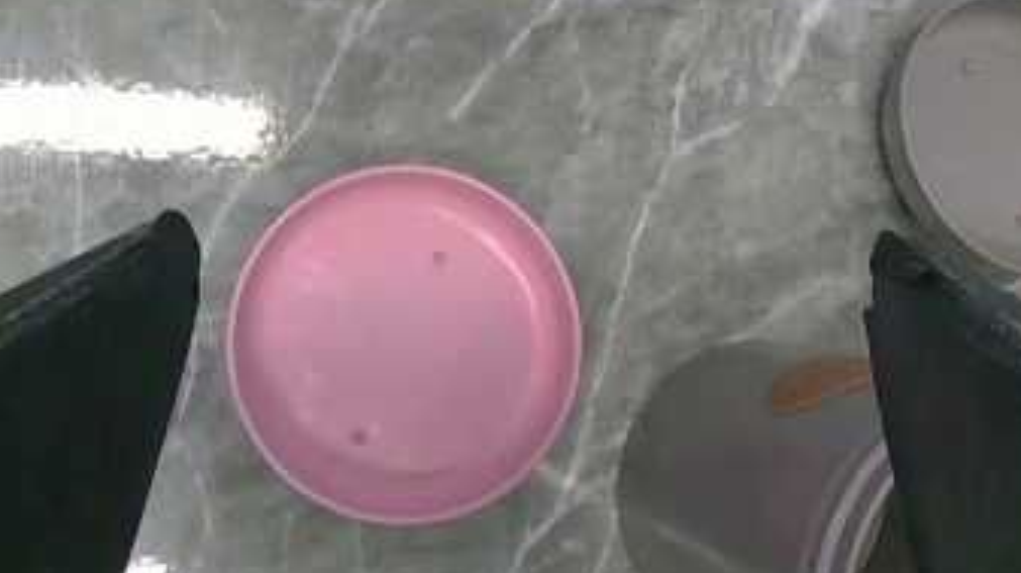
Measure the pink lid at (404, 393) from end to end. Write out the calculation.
True size ~ 11.2 cm
Edges: (404, 168), (404, 522)
Size in the image = 522 - 168 = 354 px
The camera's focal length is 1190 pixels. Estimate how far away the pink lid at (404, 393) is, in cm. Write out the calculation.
Depth = focal length * true size / size in the image = 1190 * 11.2 / 354 = 37.6 cm
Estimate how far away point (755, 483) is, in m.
0.331
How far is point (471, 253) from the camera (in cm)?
40.4
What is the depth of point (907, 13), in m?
0.471
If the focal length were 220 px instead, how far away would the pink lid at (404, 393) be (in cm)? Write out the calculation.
Depth = focal length * true size / size in the image = 220 * 11.2 / 354 = 7.0 cm
